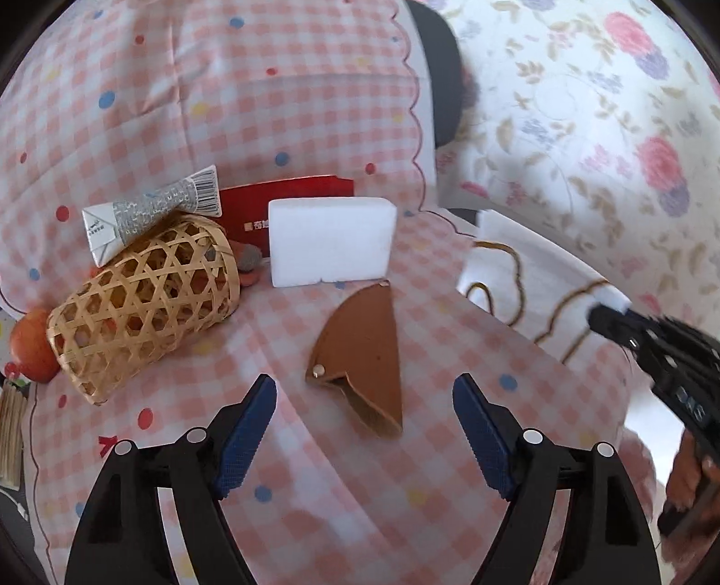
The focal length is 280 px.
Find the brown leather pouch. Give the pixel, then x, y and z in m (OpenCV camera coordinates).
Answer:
[365,346], at (0.003, 0.035, 0.176)

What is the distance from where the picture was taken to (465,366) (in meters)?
0.182

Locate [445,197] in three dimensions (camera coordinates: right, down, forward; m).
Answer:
(0.213, -0.241, 0.656)

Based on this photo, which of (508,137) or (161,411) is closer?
(161,411)

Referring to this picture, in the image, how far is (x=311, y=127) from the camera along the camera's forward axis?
25.0cm

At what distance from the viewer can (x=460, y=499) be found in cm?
11.0

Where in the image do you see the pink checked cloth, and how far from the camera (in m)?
(315,497), 0.109 m

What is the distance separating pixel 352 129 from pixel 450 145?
0.403 metres

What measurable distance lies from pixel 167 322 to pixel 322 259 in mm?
128

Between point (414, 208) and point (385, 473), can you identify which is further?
point (414, 208)

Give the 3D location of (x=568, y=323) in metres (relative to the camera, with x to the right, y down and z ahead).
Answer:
(0.139, 0.019, 0.149)

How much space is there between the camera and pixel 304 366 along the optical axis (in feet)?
0.555

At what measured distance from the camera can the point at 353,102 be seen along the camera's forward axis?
26.0 centimetres

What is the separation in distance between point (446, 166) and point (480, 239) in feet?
1.682

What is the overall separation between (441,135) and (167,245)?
1.210ft

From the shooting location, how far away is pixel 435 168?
369 mm

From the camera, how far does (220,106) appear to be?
0.593 feet

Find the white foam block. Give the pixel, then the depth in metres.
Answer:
[331, 242], 0.217 metres

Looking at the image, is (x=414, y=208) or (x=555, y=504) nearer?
(x=555, y=504)

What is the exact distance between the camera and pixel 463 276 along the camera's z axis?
8.24 inches
